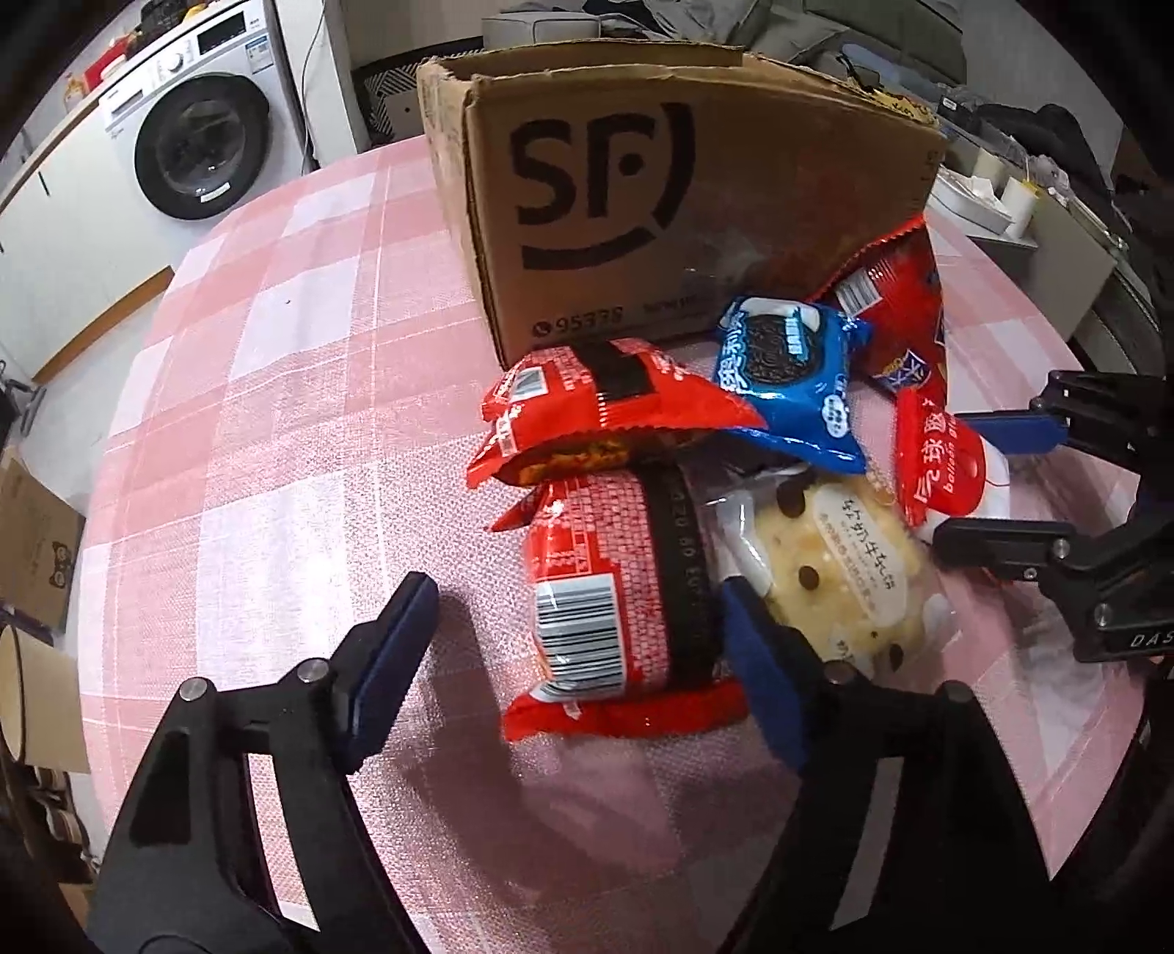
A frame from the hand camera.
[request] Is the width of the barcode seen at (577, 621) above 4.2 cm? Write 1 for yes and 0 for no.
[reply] 0
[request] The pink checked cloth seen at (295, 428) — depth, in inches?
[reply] ~7.5 in
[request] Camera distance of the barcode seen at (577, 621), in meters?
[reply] ~0.108 m
